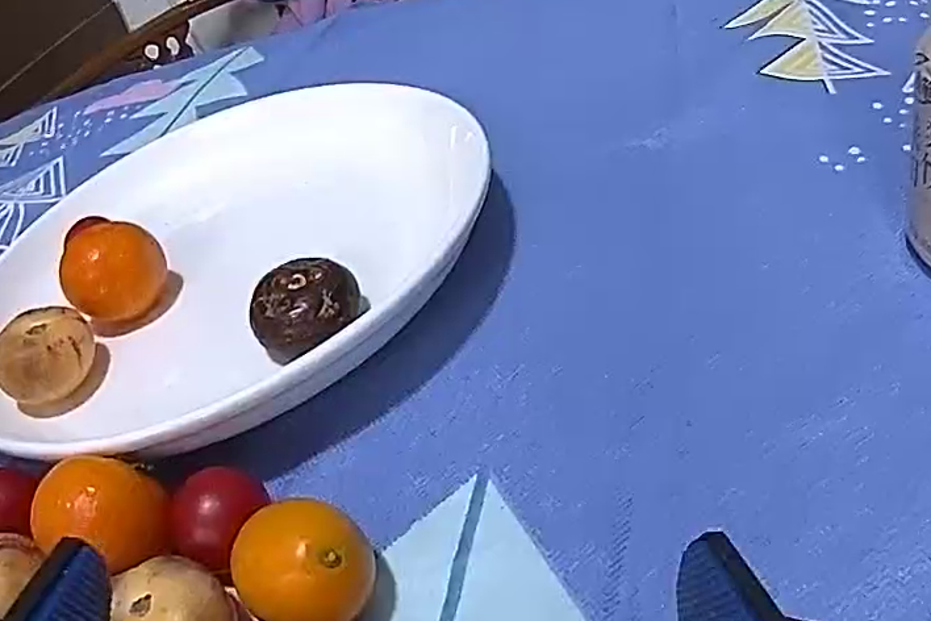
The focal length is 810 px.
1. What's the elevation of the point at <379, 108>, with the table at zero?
2.6 cm
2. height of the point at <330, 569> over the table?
2.9 cm
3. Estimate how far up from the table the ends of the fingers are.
8.0 cm
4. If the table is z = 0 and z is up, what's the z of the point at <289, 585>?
2.9 cm
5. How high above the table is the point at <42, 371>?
3.0 cm
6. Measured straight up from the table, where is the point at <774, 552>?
0.0 cm
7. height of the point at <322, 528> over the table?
3.2 cm
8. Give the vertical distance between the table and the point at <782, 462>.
0.0 cm
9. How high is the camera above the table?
18.7 cm
